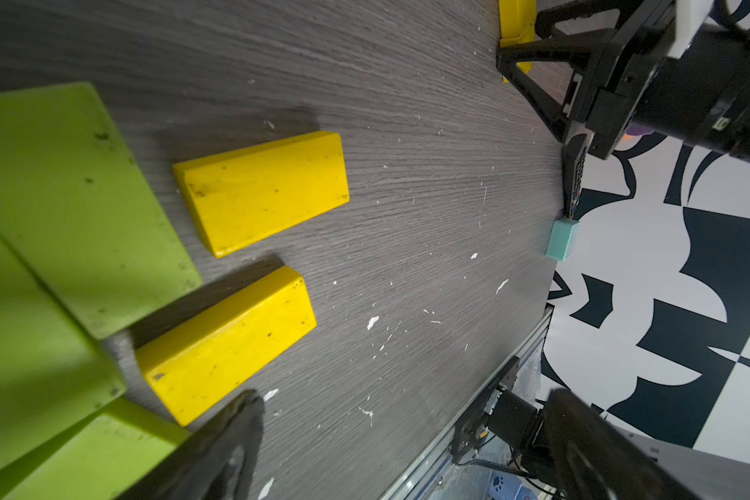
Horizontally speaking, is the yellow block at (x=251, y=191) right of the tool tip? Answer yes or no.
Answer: no
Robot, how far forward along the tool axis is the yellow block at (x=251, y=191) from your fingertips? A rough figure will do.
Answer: 4 centimeters from the fingertips.
